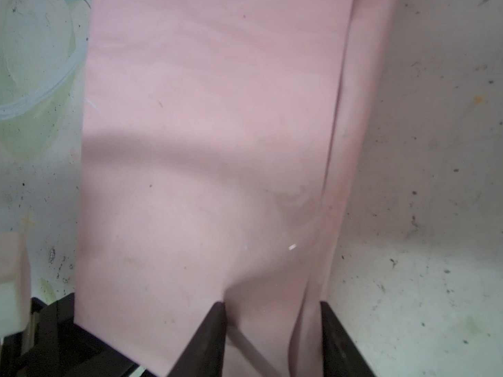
Q1. How far must you still advance to be level with the paper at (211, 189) in centimetres?
A1. 1.8

Q2. In the gripper's frame of reference, is the paper up or down from the jaws' axis, and how much in centimetres?
A2. up 4.5

Q3. Give me the side offset to the paper, measured from the fingertips. Report lengths in centimetres.
A3. left 2.2

